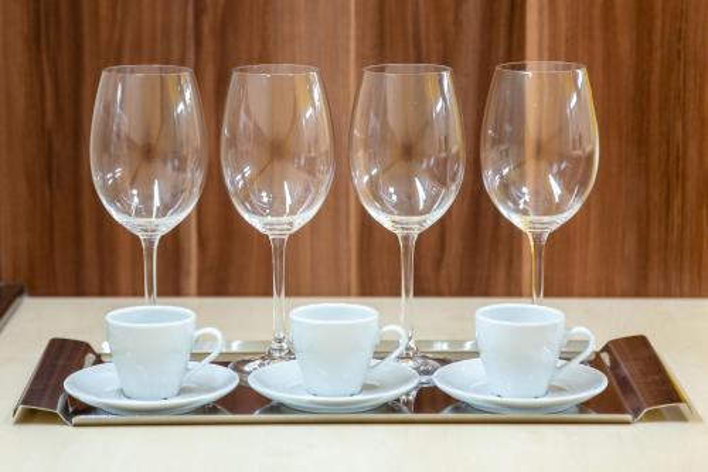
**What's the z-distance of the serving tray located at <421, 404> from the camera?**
Around 1.53 m.

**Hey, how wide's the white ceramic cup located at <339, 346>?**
Around 0.08 m.

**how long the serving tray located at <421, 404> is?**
Around 0.46 m.

